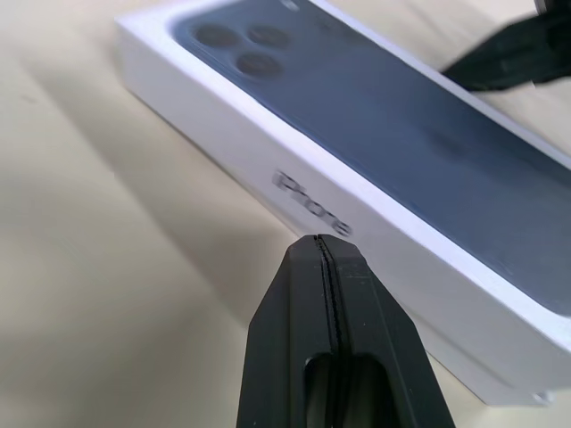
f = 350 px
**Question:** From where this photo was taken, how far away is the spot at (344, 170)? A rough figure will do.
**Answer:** 10 centimeters

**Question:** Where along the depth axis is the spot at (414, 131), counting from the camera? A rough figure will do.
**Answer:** 12 centimeters

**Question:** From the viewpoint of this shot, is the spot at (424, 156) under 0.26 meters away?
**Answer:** yes

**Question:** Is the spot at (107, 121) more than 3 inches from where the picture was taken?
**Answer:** yes

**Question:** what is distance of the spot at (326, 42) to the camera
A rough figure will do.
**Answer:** 14 centimeters

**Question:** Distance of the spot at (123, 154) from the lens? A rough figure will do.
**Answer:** 12 centimeters

